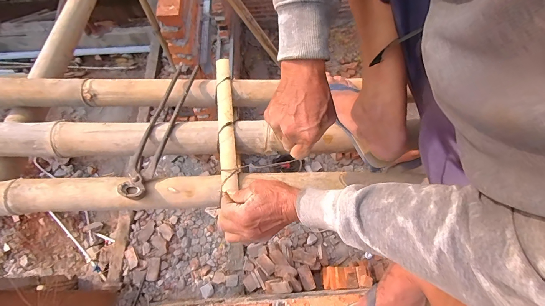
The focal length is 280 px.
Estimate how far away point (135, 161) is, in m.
0.541
